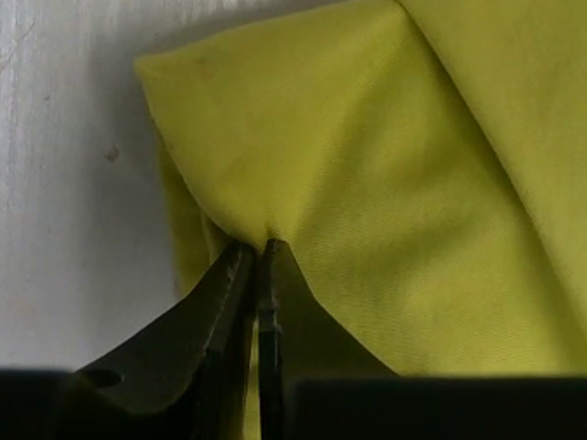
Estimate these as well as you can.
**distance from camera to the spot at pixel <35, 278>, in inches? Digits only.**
5.8

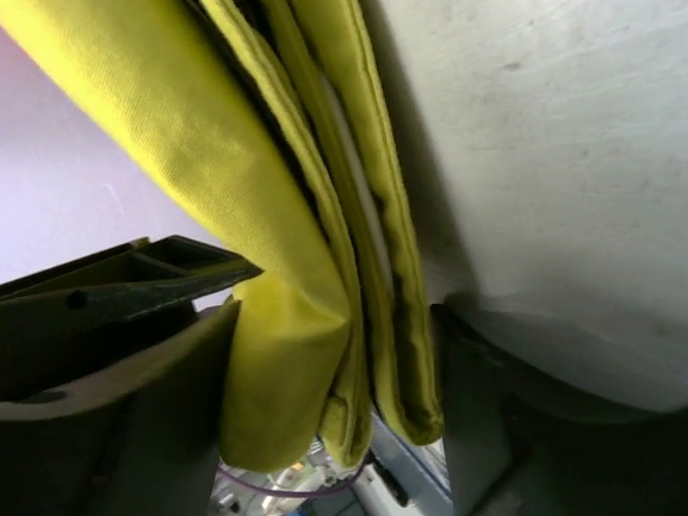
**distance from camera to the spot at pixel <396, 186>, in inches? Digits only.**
3.9

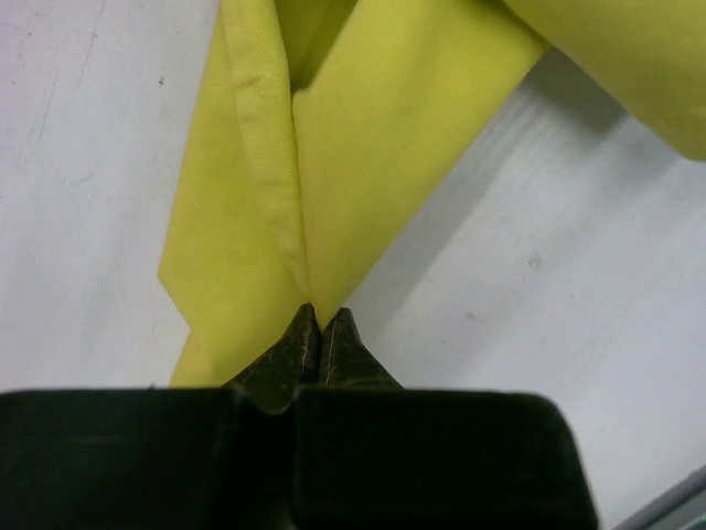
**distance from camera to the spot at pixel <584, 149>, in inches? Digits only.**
6.2

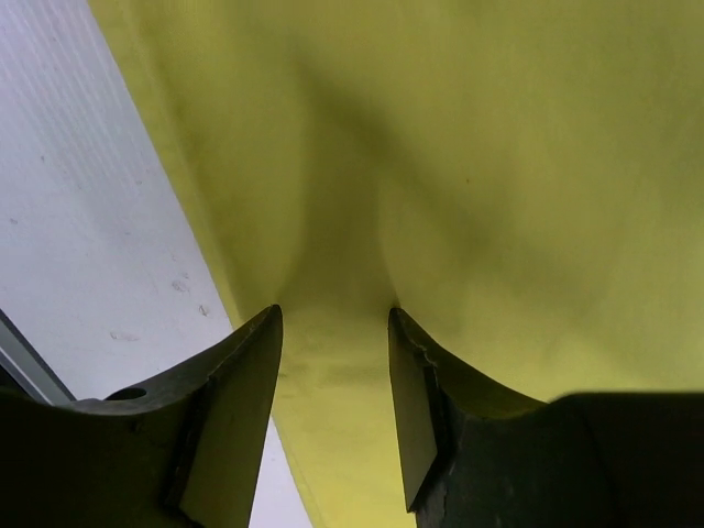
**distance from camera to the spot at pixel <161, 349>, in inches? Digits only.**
8.2

